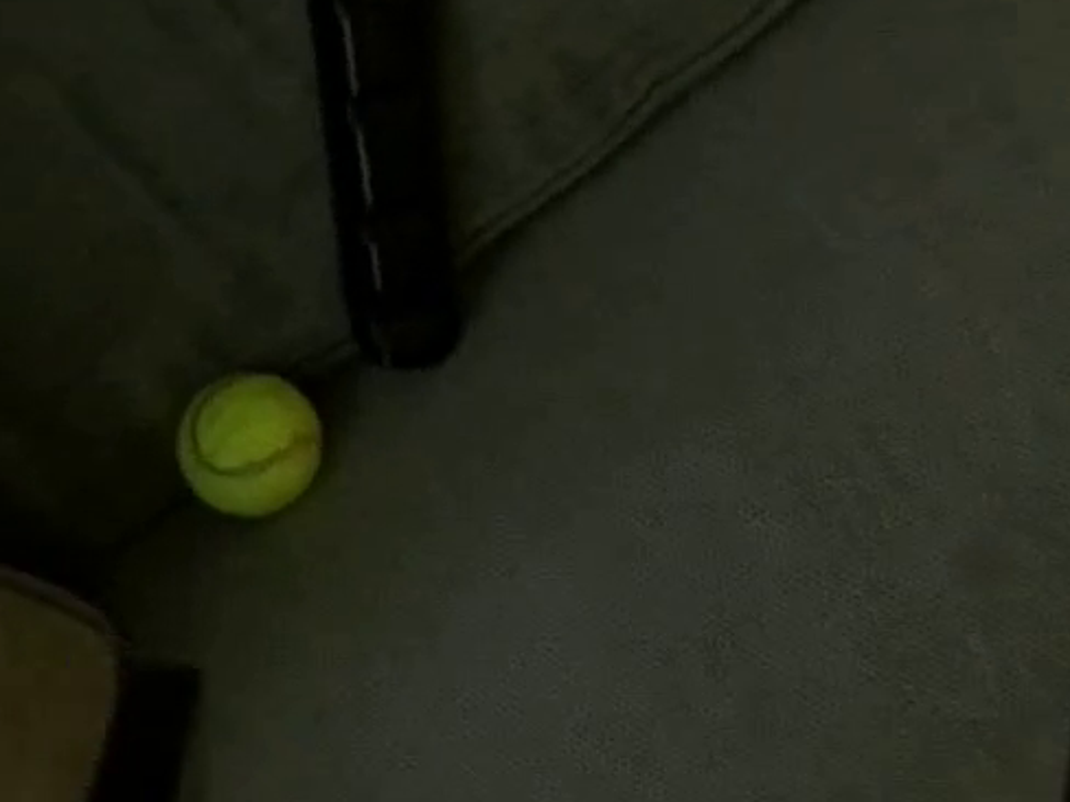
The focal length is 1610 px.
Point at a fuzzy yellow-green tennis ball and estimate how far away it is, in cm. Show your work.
Pixel: (251, 443)
Endpoints: (176, 445), (323, 445)
Size in the image = 323 - 176 = 147 px
Real size ≈ 6.3 cm
Distance from the camera = focal length · real size / size in the image = 1610 · 6.3 / 147 = 69.0 cm
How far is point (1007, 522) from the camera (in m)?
0.54
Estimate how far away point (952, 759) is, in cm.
54.7
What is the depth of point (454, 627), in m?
0.62
